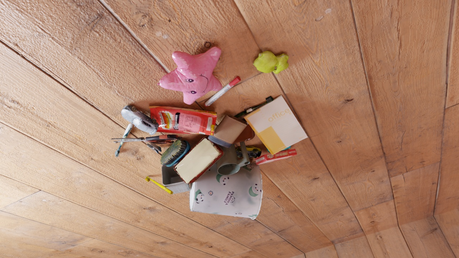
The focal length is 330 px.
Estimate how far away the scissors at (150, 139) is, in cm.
107.2
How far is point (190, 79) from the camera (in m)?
0.845
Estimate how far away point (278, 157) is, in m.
1.268
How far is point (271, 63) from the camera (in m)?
0.899
